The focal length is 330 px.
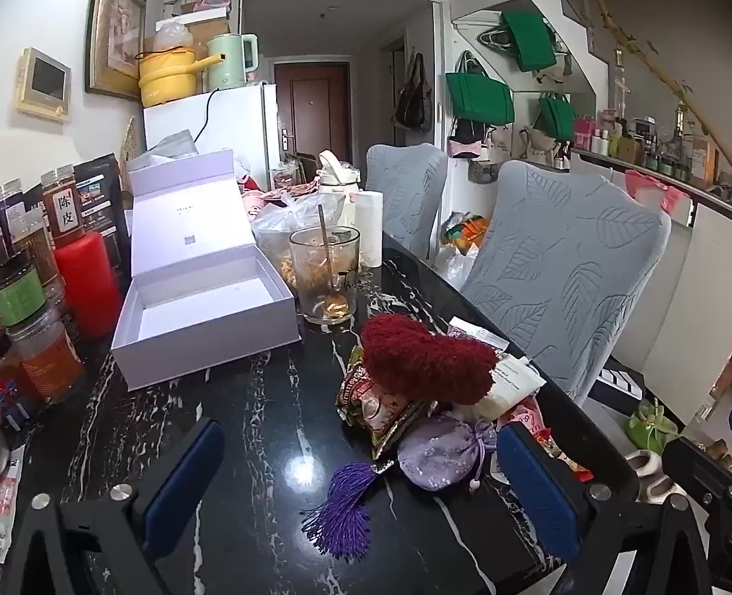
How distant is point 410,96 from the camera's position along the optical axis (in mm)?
2107

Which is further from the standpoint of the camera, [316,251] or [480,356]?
[316,251]

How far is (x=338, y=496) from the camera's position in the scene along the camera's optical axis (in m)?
0.205

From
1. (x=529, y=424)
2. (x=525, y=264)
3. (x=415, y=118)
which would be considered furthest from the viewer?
(x=415, y=118)

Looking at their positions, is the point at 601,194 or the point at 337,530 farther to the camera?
the point at 601,194

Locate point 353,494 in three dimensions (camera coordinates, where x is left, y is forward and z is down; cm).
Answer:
(0.8, 20.3, 13.8)

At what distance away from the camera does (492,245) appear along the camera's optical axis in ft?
2.389

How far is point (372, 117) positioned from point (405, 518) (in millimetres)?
3777

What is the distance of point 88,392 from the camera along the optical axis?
28.7 centimetres

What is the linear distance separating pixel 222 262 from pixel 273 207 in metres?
0.134

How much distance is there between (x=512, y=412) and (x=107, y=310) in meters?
0.552

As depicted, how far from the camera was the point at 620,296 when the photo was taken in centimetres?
42.4

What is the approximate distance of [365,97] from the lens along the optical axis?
130.40 inches

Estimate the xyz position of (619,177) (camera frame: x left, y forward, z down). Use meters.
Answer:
(-1.175, 1.131, -0.588)

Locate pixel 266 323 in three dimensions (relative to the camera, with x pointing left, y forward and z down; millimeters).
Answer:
(112, 361, 29)

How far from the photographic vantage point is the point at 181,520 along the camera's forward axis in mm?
63

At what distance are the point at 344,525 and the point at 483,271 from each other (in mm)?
660

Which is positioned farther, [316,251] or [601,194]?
[601,194]

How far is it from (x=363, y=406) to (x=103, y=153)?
1.090 meters

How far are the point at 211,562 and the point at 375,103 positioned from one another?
3.787 meters

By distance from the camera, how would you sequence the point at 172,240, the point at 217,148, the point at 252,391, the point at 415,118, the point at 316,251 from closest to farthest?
the point at 252,391 → the point at 316,251 → the point at 172,240 → the point at 217,148 → the point at 415,118

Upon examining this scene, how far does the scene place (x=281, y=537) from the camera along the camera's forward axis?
17.9 centimetres

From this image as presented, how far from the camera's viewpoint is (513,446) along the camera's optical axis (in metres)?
0.091
